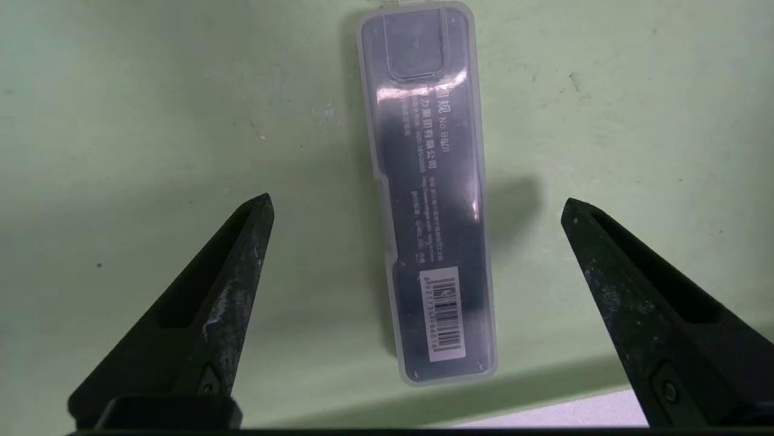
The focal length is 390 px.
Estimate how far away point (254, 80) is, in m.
0.132
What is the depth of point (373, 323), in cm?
15.1
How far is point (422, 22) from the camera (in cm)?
11.6
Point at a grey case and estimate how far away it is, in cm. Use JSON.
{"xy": [429, 200], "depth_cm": 12.7}
